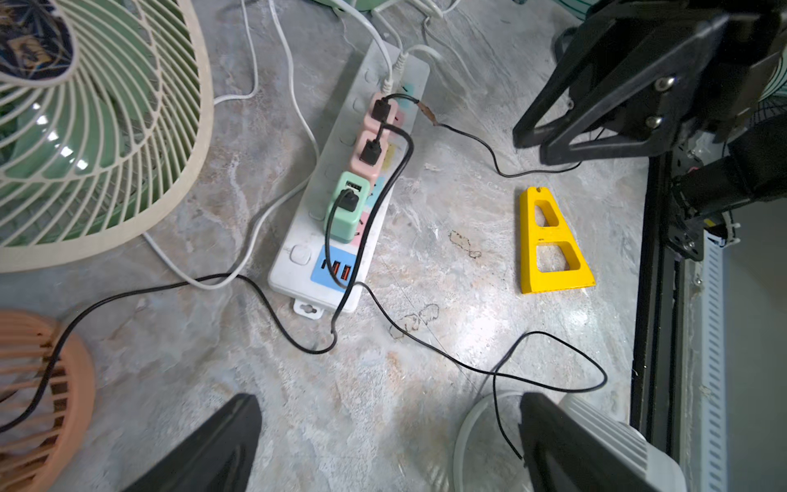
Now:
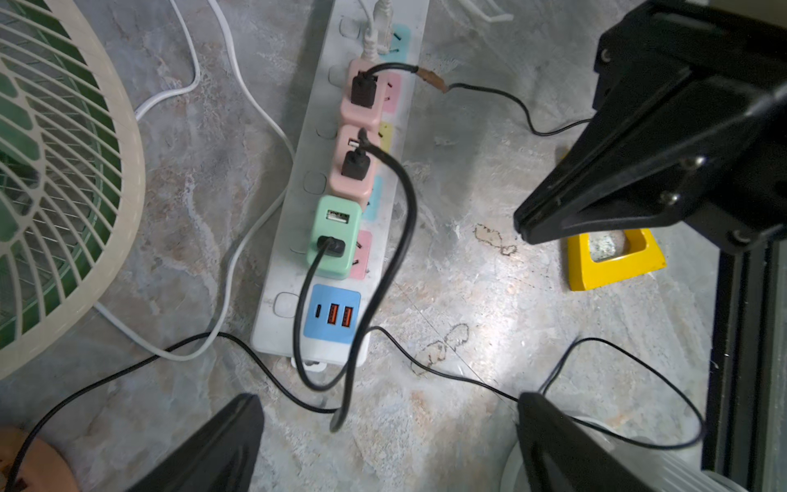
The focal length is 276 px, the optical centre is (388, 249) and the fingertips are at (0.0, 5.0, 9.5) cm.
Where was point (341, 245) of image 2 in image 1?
[355, 199]
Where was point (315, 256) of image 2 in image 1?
[334, 208]
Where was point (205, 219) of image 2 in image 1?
[242, 189]
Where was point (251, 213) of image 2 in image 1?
[278, 191]
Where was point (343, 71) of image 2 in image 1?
[365, 101]
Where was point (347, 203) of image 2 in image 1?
[361, 179]
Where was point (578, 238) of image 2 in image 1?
[528, 252]
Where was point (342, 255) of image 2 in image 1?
[353, 210]
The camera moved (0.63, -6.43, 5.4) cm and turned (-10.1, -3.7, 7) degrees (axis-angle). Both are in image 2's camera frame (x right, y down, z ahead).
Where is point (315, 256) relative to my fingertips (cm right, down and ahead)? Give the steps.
In image 1: (334, 208)
Lens distortion: small
Corrected for the turn = (334, 208) rotated by (10.1, 3.7, -7) degrees = (343, 163)
Parallax in y = 163 - 256 = -93 px
Pixels from centre = 163 - 249 = -86 px
Depth = (focal length * move down - pixels from centre * move ahead) / parallax = (276 * (-6.43) - (-86) * 5.4) / (-93) = (-1774.68 - (-464.4)) / (-93) = -1310.28 / (-93) = 14.1 cm
Right of the camera = (x - centre x) * depth / focal length = (315 - 388) * 14.1 / 276 = -3.7 cm
Down from the camera = (y - centre y) * depth / focal length = (256 - 249) * 14.1 / 276 = 0.4 cm
Offset = (right, down, depth) - fingertips = (-3.7, 0.4, 14.1) - (0.0, 5.0, 9.5) = (-3.7, -4.6, 4.6) cm
If I closed now, would that point be between the fingertips? no
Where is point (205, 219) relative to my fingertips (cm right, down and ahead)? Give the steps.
In image 1: (242, 189)
Lens distortion: small
Corrected for the turn = (242, 189) rotated by (10.1, 3.7, -7) degrees = (248, 157)
Parallax in y = 157 - 219 = -62 px
Pixels from centre = 157 - 249 = -92 px
Depth = (focal length * move down - pixels from centre * move ahead) / parallax = (276 * (-6.43) - (-92) * 5.4) / (-62) = (-1774.68 - (-496.8)) / (-62) = -1277.88 / (-62) = 20.6 cm
Right of the camera = (x - centre x) * depth / focal length = (205 - 388) * 20.6 / 276 = -13.7 cm
Down from the camera = (y - centre y) * depth / focal length = (219 - 249) * 20.6 / 276 = -2.2 cm
Offset = (right, down, depth) - fingertips = (-13.7, -2.2, 20.6) - (0.0, 5.0, 9.5) = (-13.7, -7.2, 11.1) cm
If I closed now, would that point be between the fingertips? no
